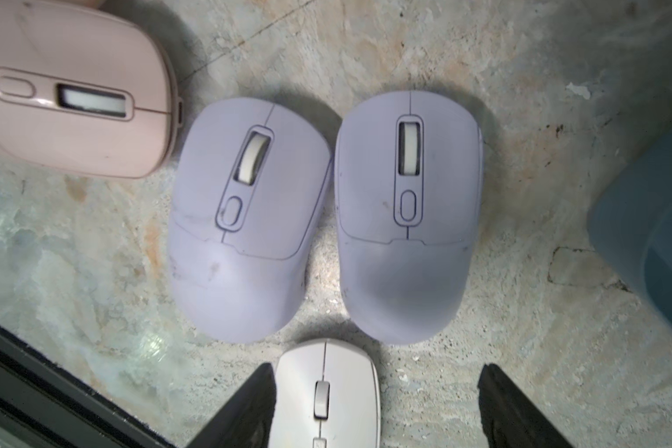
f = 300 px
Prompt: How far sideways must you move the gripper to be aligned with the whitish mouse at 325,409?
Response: For the whitish mouse at 325,409: 0.9 inches to the left.

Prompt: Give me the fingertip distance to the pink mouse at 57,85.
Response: 5.7 inches, roughly.

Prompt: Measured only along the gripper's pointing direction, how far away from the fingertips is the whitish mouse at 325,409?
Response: The whitish mouse at 325,409 is 1.1 inches ahead.

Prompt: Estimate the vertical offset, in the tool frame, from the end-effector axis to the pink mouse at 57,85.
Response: The gripper's vertical error to the pink mouse at 57,85, expressed in its own frame, is 3.1 inches up.

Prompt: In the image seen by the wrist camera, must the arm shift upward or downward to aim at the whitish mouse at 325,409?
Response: Head down to aim at the whitish mouse at 325,409.

